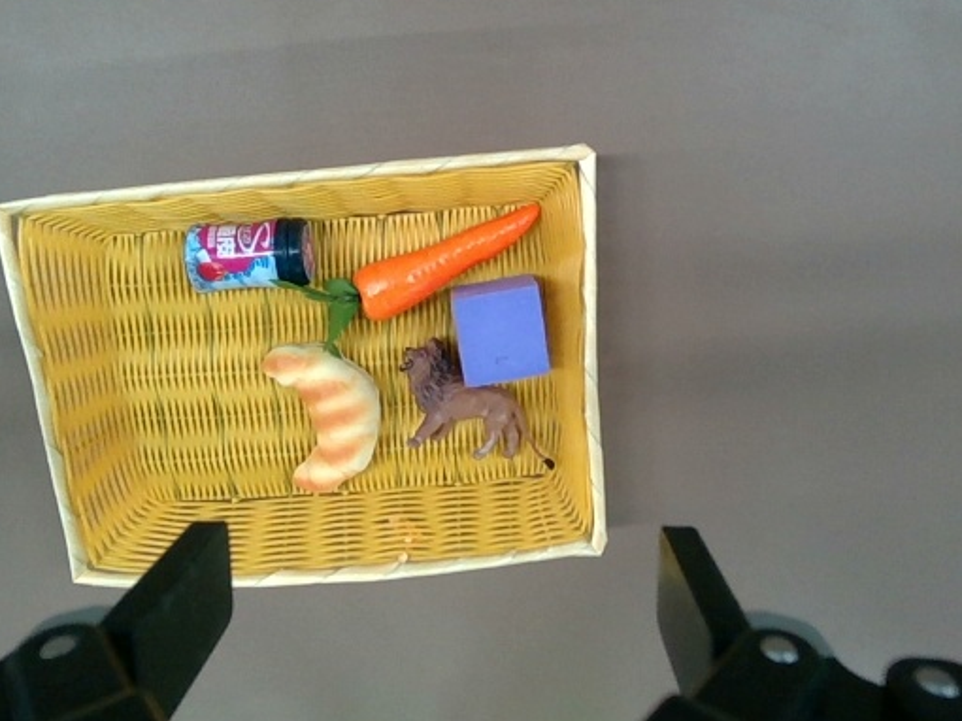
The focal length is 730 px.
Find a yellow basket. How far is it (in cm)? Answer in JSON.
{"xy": [166, 425], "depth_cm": 56.0}
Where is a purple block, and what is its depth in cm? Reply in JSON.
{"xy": [498, 312], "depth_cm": 49.2}
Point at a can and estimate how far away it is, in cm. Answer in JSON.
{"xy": [229, 255], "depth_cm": 48.9}
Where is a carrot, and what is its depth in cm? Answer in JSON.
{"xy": [393, 284], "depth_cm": 50.7}
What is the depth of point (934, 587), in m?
0.608
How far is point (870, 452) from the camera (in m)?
0.583
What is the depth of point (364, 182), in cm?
47.6
